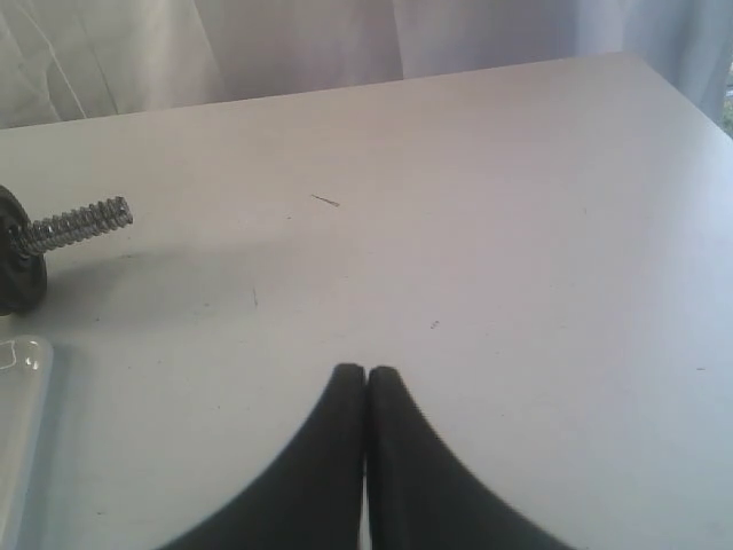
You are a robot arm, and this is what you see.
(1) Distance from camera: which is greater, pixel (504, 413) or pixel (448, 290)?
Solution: pixel (448, 290)
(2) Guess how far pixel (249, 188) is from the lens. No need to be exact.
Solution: 501 mm
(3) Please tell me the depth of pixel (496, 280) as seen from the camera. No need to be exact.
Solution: 350 mm
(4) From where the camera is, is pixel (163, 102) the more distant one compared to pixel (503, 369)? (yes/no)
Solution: yes
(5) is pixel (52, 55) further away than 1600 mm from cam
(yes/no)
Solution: no
